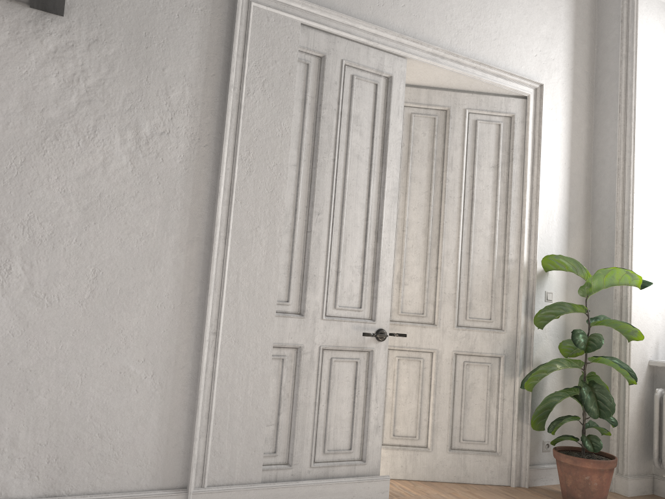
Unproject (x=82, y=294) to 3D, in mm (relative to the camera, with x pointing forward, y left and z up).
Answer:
(2820, 1223, -197)

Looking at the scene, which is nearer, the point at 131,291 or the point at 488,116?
the point at 131,291

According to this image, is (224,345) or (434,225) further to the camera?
(434,225)

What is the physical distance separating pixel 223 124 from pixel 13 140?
103 cm

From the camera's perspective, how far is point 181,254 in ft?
10.0

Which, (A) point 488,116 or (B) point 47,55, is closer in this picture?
(B) point 47,55

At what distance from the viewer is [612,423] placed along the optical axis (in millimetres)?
3680

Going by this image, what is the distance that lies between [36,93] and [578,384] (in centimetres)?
383

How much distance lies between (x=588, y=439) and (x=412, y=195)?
1.99 m

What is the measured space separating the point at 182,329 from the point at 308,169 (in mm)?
1200

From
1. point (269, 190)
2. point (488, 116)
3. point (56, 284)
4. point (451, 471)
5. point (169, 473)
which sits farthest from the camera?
point (488, 116)

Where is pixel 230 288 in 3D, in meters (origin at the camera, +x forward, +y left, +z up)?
(3.16, 0.56, -0.19)

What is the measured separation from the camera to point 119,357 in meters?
2.88

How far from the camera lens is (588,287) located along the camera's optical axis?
3.91 m

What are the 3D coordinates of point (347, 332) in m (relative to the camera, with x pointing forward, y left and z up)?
(3.50, -0.09, -0.47)

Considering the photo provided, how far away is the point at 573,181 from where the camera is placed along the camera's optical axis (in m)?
4.46

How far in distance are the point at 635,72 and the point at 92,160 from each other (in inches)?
153

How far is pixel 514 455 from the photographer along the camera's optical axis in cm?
402

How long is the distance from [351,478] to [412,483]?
68 cm

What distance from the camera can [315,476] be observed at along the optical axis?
3348 mm

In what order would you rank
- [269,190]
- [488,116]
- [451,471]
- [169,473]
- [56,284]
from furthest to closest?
[488,116] > [451,471] > [269,190] > [169,473] > [56,284]

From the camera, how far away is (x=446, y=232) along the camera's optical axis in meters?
4.15

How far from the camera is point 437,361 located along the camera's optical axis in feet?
13.3
